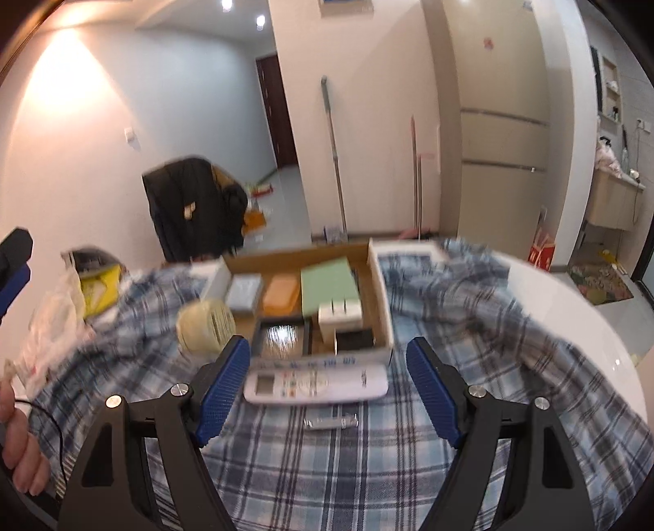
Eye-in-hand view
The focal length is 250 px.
Operator: Which lies at the greater depth: the spot at pixel 272,414 or the spot at pixel 184,132?
Robot: the spot at pixel 184,132
Operator: How far is the spot at pixel 368,161 from me, looking through this camera? A rough figure will do.
Robot: 148 centimetres
Operator: I need to know which of the spot at pixel 278,283 and the spot at pixel 381,117 is farther from the camera.
Robot: the spot at pixel 381,117
Operator: how far the spot at pixel 278,283 from the spot at pixel 332,359
A rough figure will do.
Robot: 15 centimetres
Operator: How far is the spot at pixel 332,359 from me, looking through this camera? A rough figure will do.
Robot: 23 centimetres
Operator: how far away is the spot at pixel 377,178 from the camera in this shot
A rough figure will do.
Robot: 154 centimetres
Operator: Work out how far the spot at pixel 272,414 is from the spot at pixel 377,178. A rough figure will do.
Robot: 157 centimetres
